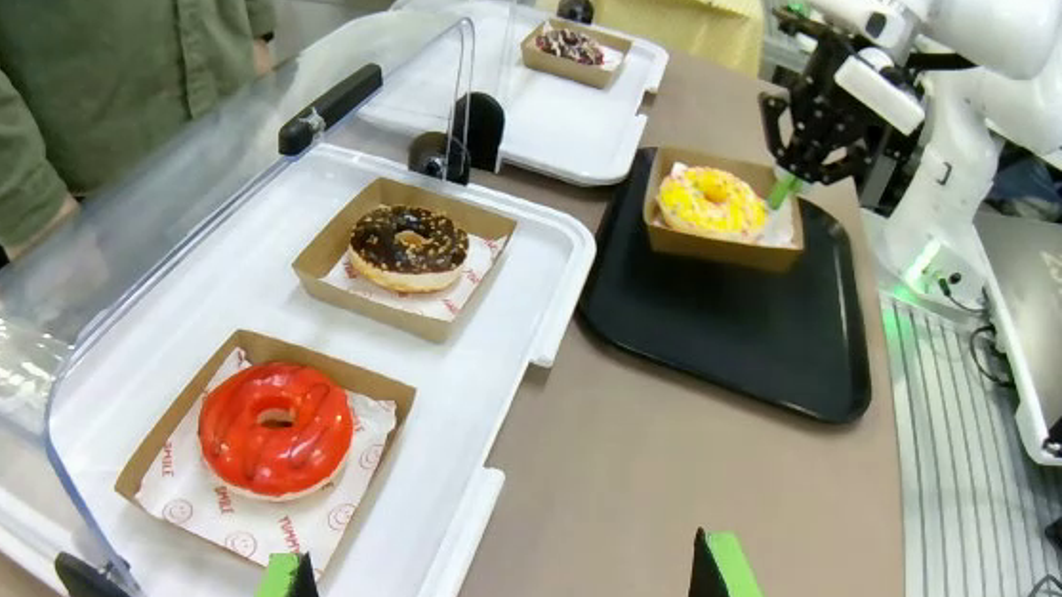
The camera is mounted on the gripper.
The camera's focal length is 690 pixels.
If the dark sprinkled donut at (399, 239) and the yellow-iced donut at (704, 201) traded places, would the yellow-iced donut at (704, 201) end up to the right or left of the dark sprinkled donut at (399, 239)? Left
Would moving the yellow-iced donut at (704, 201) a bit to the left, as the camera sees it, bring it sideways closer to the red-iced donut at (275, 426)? Yes
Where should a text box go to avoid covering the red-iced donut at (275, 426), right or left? Right
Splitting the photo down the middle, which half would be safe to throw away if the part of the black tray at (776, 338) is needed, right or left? Left
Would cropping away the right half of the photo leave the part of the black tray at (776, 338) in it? No
